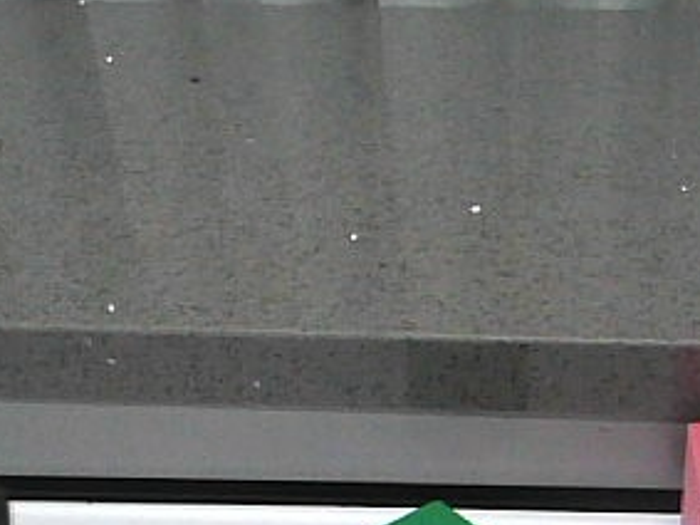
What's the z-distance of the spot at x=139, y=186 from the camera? 73.4 cm
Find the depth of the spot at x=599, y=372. 54.0 cm
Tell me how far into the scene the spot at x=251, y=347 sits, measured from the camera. 56.5 cm
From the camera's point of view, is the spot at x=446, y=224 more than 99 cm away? No
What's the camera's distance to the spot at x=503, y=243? 63.3 cm
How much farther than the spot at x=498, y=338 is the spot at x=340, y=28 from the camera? 51.4 cm
